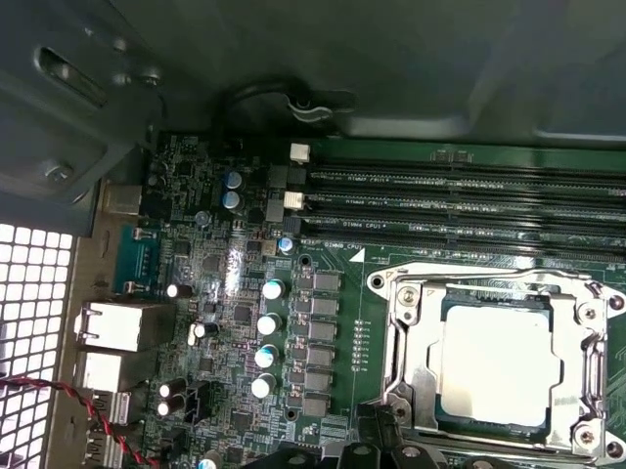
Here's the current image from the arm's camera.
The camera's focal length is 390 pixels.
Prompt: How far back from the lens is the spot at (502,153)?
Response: About 16.4cm

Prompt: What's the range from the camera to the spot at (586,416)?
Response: About 14.5cm

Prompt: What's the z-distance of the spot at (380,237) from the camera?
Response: About 16.8cm

